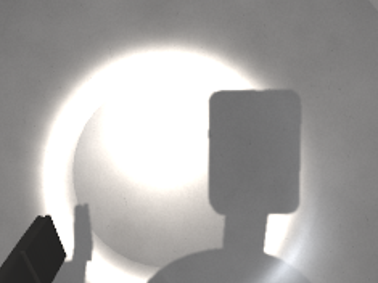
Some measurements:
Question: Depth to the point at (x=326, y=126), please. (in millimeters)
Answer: 122

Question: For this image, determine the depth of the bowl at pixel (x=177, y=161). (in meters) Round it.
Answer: 0.13

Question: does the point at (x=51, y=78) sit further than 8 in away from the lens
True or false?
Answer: false

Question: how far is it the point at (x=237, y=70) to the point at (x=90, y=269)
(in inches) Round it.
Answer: 4

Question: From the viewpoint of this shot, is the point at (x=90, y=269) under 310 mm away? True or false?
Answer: true

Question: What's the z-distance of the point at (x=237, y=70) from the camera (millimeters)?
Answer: 131

